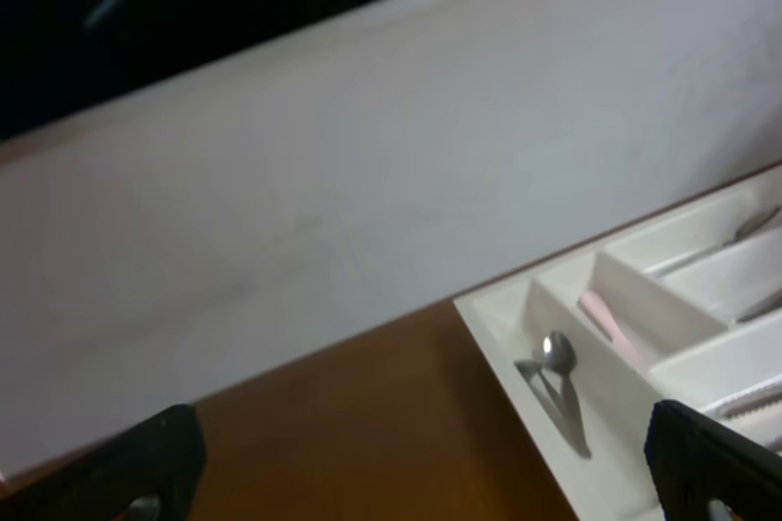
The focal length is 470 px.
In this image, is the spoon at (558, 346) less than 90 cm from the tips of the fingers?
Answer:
yes
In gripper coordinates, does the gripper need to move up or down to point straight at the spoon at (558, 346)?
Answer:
down
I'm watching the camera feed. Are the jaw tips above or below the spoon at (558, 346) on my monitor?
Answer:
below
